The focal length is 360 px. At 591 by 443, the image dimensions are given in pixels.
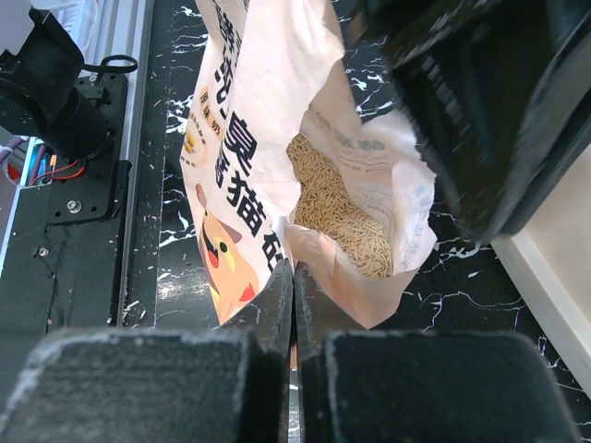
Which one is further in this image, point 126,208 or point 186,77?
point 186,77

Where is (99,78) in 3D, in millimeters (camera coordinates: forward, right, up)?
(439, -245, 180)

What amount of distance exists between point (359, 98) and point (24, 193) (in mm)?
388

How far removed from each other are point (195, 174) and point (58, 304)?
212 mm

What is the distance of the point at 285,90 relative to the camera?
129mm

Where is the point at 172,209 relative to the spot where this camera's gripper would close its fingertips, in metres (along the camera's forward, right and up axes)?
(0.226, -0.130, 0.036)

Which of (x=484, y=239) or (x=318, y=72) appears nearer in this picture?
(x=318, y=72)

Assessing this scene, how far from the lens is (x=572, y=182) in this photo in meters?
0.20

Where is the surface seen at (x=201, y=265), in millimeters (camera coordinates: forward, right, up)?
(348, -94, -38)

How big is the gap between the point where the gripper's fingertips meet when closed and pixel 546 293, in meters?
0.18

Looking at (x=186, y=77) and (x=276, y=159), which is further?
(x=186, y=77)

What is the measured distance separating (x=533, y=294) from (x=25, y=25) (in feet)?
1.43

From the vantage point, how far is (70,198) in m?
0.38

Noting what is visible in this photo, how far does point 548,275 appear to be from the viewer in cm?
23.0

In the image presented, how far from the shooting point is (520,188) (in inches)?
4.77

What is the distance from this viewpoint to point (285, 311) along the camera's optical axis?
9.5 centimetres

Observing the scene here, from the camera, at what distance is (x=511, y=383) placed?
0.104 ft

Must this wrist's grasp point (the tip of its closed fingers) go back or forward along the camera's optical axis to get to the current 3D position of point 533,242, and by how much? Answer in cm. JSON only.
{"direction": "forward", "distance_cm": 9.0}

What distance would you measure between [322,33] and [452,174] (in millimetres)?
74

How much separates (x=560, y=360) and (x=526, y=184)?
24.2 cm

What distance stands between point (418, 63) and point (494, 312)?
25.4 centimetres

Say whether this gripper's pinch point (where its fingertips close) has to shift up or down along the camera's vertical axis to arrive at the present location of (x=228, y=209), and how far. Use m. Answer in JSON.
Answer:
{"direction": "up", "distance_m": 0.027}

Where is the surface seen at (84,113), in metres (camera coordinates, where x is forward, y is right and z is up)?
(0.363, -0.218, 0.114)

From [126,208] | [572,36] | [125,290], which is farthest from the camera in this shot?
[126,208]

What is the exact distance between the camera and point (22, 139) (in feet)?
1.41

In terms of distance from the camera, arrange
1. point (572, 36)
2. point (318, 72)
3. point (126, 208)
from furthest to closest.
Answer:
point (126, 208)
point (318, 72)
point (572, 36)

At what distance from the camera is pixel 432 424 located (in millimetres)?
30
